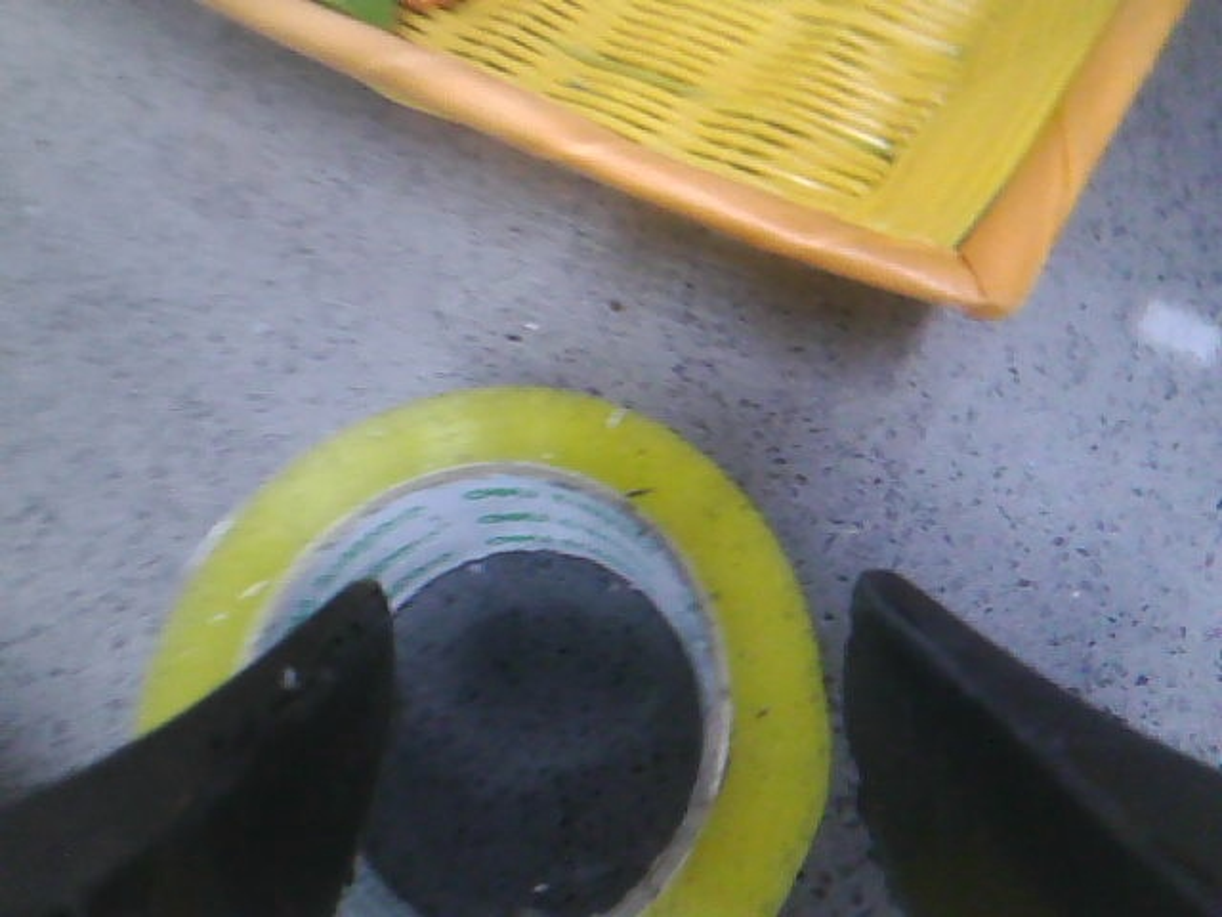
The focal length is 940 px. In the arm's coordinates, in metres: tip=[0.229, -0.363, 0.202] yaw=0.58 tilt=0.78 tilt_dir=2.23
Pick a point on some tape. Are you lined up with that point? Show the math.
Tape: at (447, 482)
Going straight down, the gripper lands at: (625, 748)
Gap right in the image: about -0.032 m
Gap up in the image: about 0.041 m
Image right, in the arm's axes = (cos(yaw), sin(yaw)) = (cos(0.58), sin(0.58)) = (0.836, 0.548)
Image up, in the arm's axes = (-sin(yaw), cos(yaw)) = (-0.548, 0.836)
Move = gap right * image right + gap up * image up = -0.032 * (0.836, 0.548) + 0.041 * (-0.548, 0.836) = (-0.049, 0.017) m
Target = tip + move = (0.229, -0.363) + (-0.049, 0.017) = (0.180, -0.346) m
Distance to move = sqrt((-0.049)^2 + 0.017^2) = 0.052 m
Lined up (within 0.02 m)? 0.052 >= 0.02, so no
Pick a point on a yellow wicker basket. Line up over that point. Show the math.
Yellow wicker basket: at (902, 144)
Going straight down, the gripper lands at: (625, 748)
Gap right in the image: about 0.068 m
Gap up in the image: about 0.148 m
Image right, in the arm's axes = (cos(yaw), sin(yaw)) = (cos(0.58), sin(0.58)) = (0.836, 0.548)
Image up, in the arm's axes = (-sin(yaw), cos(yaw)) = (-0.548, 0.836)
Move = gap right * image right + gap up * image up = 0.068 * (0.836, 0.548) + 0.148 * (-0.548, 0.836) = (-0.024, 0.161) m
Target = tip + move = (0.229, -0.363) + (-0.024, 0.161) = (0.205, -0.202) m
Distance to move = sqrt((-0.024)^2 + 0.161^2) = 0.163 m
Lined up to begin with (within 0.02 m)? 0.163 >= 0.02, so no
